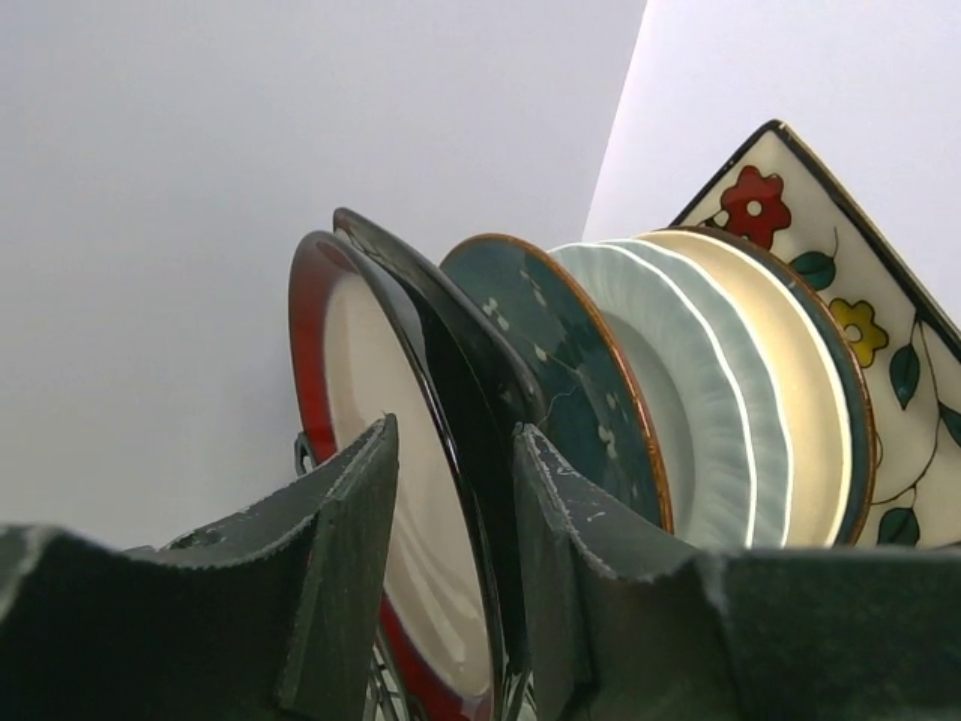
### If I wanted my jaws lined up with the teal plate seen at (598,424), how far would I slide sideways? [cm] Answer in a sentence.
Lining my fingers up with the teal plate seen at (598,424) takes a sideways move of 5.1 centimetres right.

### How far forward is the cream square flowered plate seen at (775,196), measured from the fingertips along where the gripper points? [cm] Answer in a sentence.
The forward distance from the fingertips along the tool axis to the cream square flowered plate seen at (775,196) is 17.7 centimetres.

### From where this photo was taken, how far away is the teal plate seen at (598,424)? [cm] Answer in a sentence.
Judging by eye, the teal plate seen at (598,424) is 22.6 centimetres from the camera.

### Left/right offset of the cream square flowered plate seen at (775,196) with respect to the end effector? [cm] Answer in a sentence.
The left/right gap between the gripper fingers and the cream square flowered plate seen at (775,196) measures 15.6 centimetres right.

